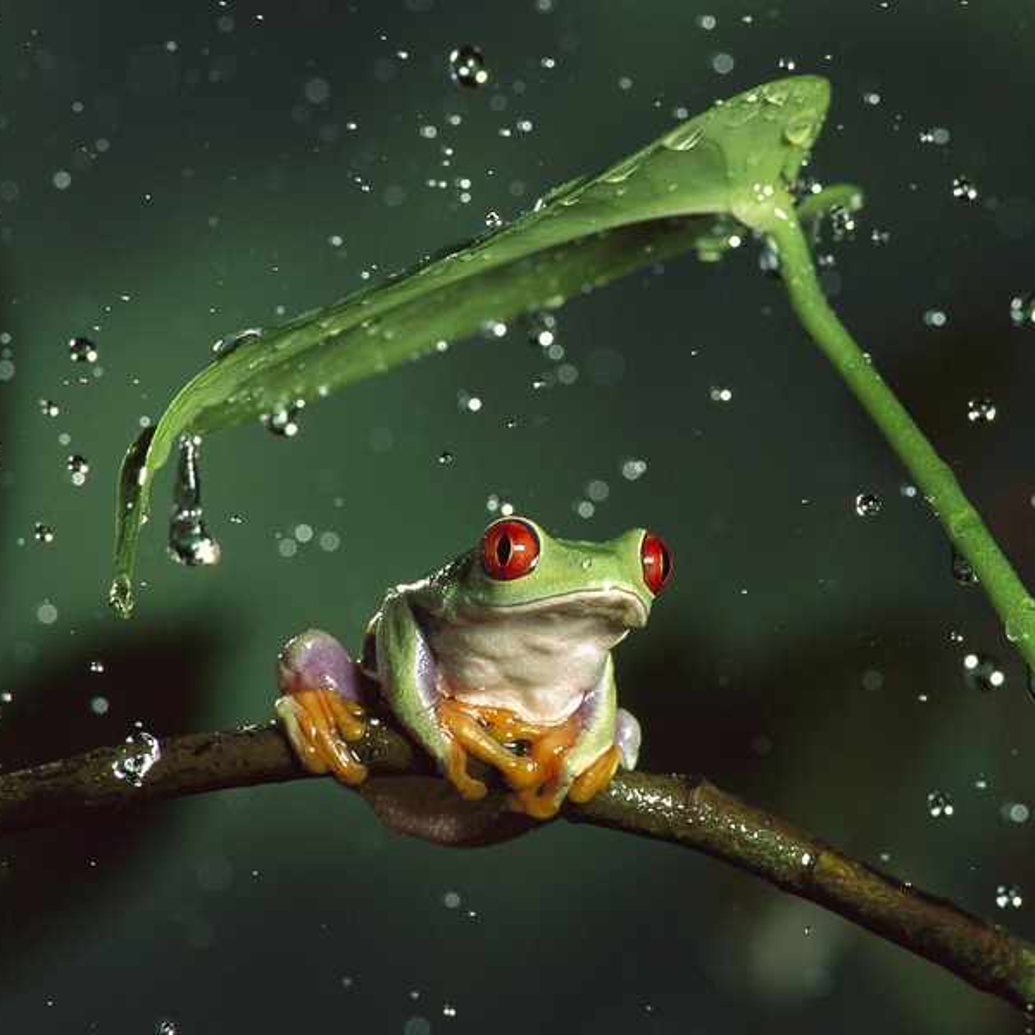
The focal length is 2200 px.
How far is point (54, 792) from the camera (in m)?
0.224
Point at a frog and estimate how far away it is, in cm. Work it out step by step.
Pixel: (485, 678)
Edges: (307, 766), (671, 570)
Apparent size = √((671 - 307)² + (766 - 570)²) = 413 px
True size ≈ 5.1 cm
Distance = focal length · true size / apparent size = 2200 · 5.1 / 413 = 27.2 cm
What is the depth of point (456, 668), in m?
0.279
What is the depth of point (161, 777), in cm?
22.0
